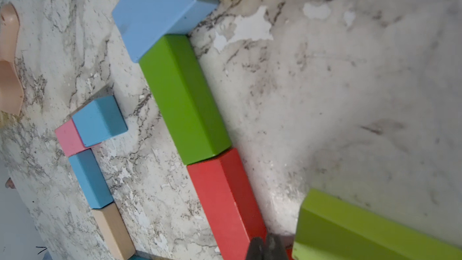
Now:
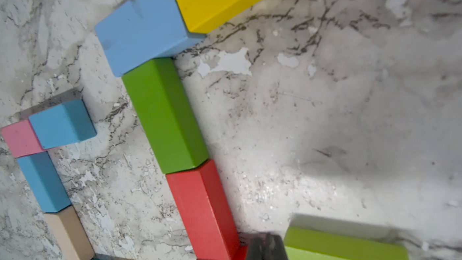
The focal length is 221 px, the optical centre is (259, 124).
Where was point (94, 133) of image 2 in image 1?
[125, 128]
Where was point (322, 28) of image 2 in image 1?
out of view
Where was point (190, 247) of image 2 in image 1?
[218, 249]
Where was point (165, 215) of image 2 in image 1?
[193, 212]
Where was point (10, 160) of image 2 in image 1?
[67, 160]
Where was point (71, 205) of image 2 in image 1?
[113, 202]
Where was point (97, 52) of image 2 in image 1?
[121, 44]
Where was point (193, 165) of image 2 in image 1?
[213, 153]
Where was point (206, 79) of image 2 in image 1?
[223, 53]
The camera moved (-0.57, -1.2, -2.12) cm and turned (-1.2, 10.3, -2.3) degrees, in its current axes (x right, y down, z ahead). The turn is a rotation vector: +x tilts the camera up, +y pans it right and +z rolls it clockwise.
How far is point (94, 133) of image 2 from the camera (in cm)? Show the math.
Same point in image 1: (125, 128)
Lens distortion: small
Without the rotation = (125, 128) rotated by (1.2, -10.3, 2.3) degrees = (63, 117)
Disparity in x = 63 - 94 = -31 px
Pixels from centre = 63 - 259 = -196 px
Depth = (focal length * move right - pixels from centre * move ahead) / disparity = (221 * (-0.57) - (-196) * (-2.12)) / (-31) = (-125.97 - 415.52) / (-31) = -541.49 / (-31) = 17.5 cm
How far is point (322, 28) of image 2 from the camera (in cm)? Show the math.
Same point in image 1: out of view, so can't triangulate
Depth ≈ 9.6 cm
